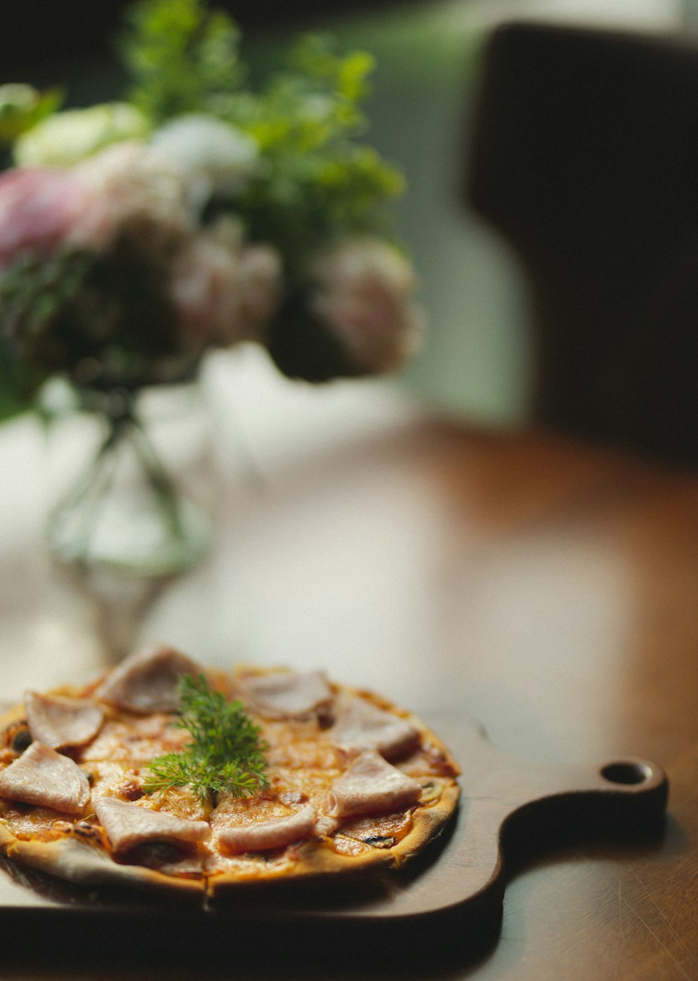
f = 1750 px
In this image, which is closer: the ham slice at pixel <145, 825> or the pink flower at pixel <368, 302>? the ham slice
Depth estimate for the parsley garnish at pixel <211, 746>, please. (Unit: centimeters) 81.5 cm
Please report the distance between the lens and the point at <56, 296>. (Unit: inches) 37.2 in
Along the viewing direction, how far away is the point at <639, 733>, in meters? 0.915 m
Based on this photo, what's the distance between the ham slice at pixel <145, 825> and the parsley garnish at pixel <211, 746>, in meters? 0.068 m
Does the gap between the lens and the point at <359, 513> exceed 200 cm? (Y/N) N
